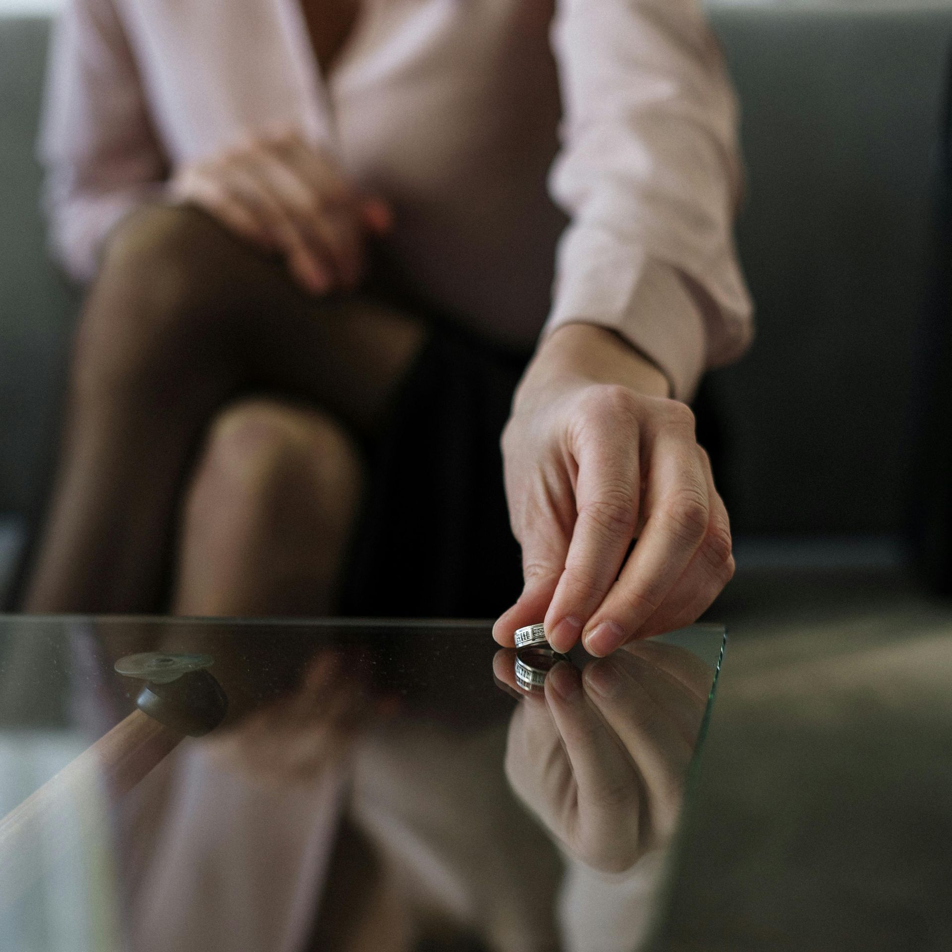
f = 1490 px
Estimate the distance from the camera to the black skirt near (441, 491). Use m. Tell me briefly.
1.4 meters from the camera.
